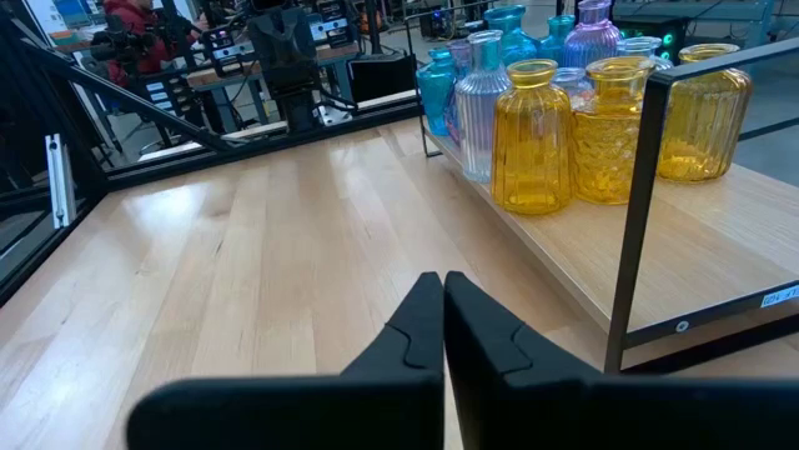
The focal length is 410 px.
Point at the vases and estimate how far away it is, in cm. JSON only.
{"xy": [548, 113], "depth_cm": 28.9}
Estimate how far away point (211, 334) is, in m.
0.337
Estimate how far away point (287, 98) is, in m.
0.676
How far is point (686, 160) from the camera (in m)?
0.318
